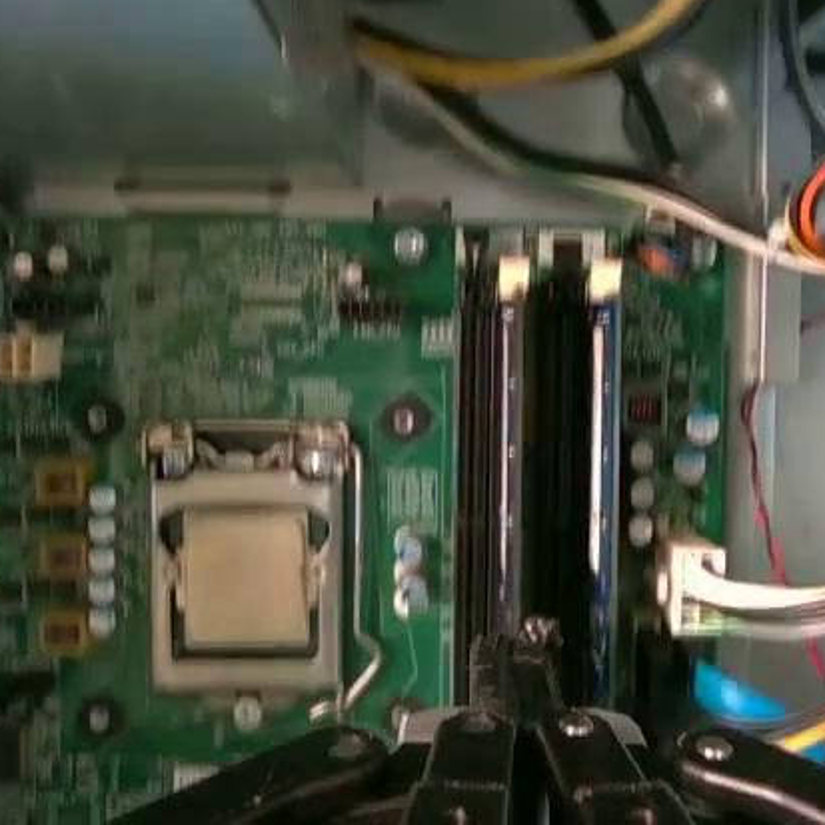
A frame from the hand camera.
Suppose the right side of the image were blacked out. Would the processor socket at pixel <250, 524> be hidden?
a. yes
b. no
=> b
If the camera rolled a full turn around its lens axis, which side of the image would the processor socket be on, right or left?
a. left
b. right
=> a
To move the green motherboard at pixel <148, 514> toward the frame edge it is already nearest, should the wrist yaw right or left?
a. right
b. left
=> a
For the quickest grab of the green motherboard at pixel <148, 514>, should the gripper parked at the right or left edge of the picture be used?
a. left
b. right
=> a
